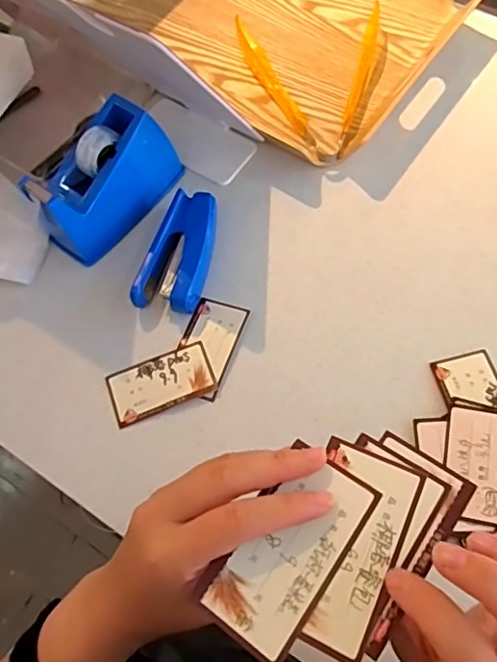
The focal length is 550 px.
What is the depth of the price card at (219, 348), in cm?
48.0
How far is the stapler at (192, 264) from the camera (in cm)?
50.3
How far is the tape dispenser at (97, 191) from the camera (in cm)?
50.6
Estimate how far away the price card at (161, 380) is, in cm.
47.0
